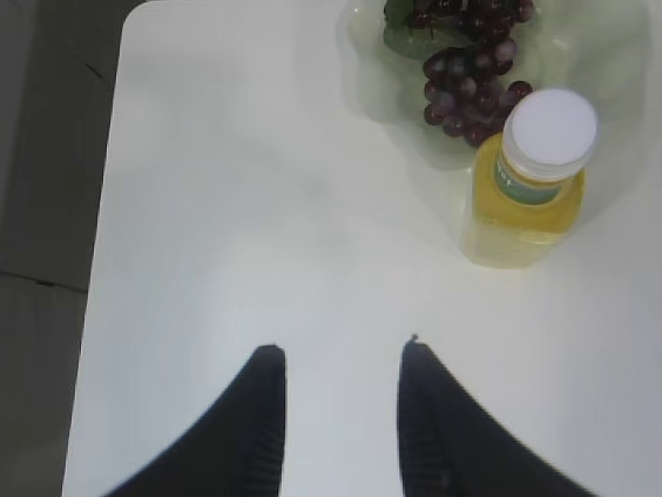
Prompt: Please tell me whether pixel 365,248 or pixel 257,441 is farther from the camera.
[A] pixel 365,248 [B] pixel 257,441
Response: A

Prompt: Is pixel 346,84 less than 40 centimeters from the camera?
[A] No [B] Yes
Response: A

Prompt: Pixel 289,223 and pixel 61,306: distance?
[A] 64.8 centimeters [B] 100.8 centimeters
Response: A

Prompt: How far is pixel 289,223 from me, looking through this camera?
[A] 24.2 centimeters [B] 49.0 centimeters
Response: B

Prompt: Distance of pixel 257,441 relative to pixel 54,288?
[A] 151.1 centimeters [B] 97.7 centimeters
Response: B

Prompt: Which object, pixel 513,321 or pixel 61,306, has more distance to the camera?
[A] pixel 61,306 [B] pixel 513,321
Response: A

